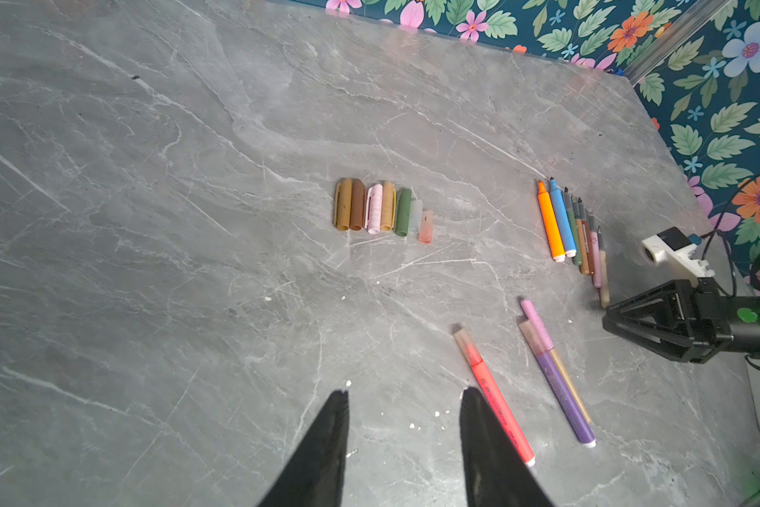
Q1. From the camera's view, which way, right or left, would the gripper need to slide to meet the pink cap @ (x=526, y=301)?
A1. right

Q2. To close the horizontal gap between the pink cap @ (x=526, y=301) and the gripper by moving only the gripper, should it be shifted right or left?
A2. right

